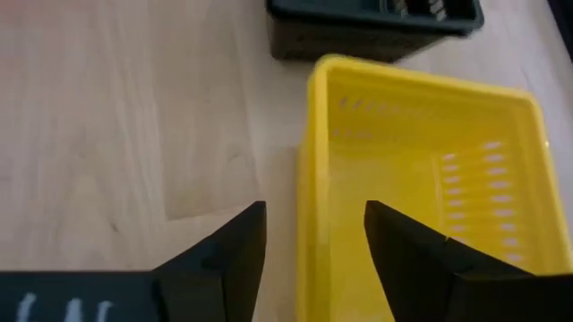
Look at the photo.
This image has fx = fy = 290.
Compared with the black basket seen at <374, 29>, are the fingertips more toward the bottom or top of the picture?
Bottom.
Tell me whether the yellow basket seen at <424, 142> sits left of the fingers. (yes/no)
No.
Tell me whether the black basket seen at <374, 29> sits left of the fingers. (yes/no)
No.
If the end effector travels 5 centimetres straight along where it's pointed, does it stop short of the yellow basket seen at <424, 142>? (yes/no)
Yes.
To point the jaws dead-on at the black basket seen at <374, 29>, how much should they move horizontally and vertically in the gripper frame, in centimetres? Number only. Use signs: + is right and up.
3.1, 6.7
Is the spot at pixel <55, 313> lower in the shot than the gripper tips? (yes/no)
Yes.
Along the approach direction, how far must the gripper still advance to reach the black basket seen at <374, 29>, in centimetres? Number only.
5.6
